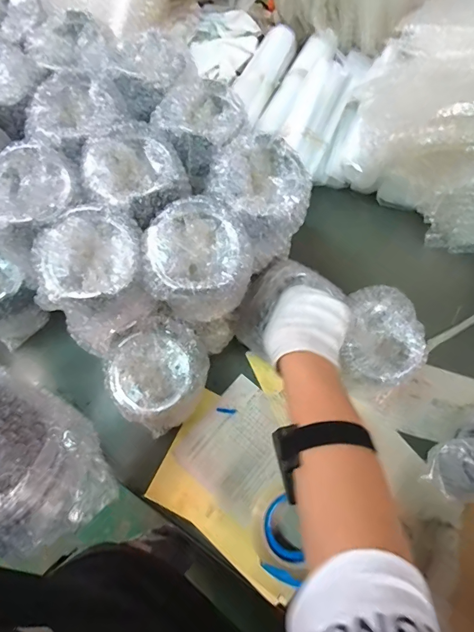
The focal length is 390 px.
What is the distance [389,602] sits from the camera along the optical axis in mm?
219

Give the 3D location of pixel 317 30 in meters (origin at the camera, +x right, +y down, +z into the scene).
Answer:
(0.147, -0.522, 0.706)

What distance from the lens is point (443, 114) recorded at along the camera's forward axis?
440 mm

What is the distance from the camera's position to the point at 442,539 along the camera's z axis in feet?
1.585

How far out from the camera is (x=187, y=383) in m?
0.459

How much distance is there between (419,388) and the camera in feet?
1.844

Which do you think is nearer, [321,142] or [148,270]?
[148,270]

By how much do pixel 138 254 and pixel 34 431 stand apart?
0.631 feet

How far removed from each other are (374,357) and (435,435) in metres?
0.158

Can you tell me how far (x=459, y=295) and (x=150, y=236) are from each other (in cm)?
49.0

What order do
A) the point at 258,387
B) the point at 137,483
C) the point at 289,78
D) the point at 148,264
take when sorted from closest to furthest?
the point at 148,264 < the point at 137,483 < the point at 258,387 < the point at 289,78

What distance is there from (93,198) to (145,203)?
5.6 cm

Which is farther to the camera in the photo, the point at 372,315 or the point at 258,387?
the point at 258,387

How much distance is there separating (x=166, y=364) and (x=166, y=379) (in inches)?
0.67

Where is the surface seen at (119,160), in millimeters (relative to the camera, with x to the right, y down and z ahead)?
(-133, -176, 437)

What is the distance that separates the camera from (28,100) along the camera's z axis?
45.5 cm

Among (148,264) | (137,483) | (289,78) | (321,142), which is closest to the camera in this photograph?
(148,264)

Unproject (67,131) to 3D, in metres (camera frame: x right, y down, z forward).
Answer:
(-0.189, -0.207, 0.432)

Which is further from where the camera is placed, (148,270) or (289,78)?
(289,78)

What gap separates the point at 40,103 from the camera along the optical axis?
17.75 inches

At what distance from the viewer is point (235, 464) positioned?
20.59 inches

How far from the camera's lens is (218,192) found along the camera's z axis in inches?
16.72

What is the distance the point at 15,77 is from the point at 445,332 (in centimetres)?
66.8
